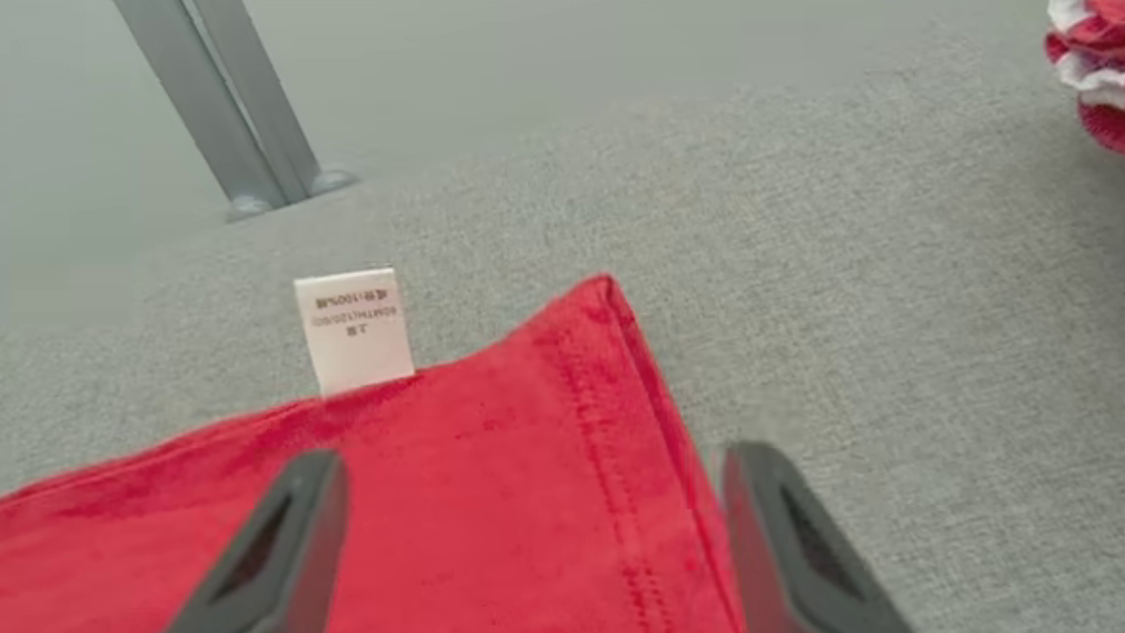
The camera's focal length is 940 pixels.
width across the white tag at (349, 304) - 2.7 centimeters
